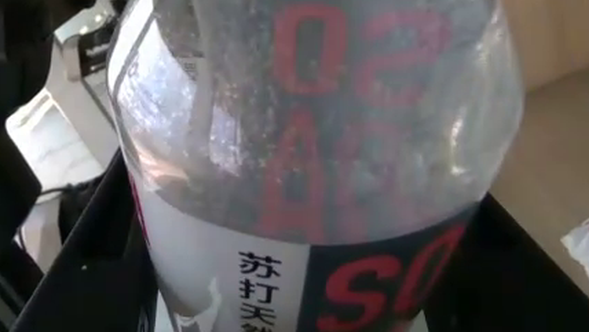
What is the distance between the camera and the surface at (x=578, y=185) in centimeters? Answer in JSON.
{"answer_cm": 70.5}
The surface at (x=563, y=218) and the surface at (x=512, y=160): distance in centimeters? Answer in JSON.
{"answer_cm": 14.9}
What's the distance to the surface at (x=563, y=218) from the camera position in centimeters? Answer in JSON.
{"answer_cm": 67.0}
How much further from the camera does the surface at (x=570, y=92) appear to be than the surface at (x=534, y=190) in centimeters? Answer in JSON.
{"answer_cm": 14.8}
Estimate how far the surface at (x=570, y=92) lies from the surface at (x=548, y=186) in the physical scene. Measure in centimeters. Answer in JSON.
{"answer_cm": 25.6}
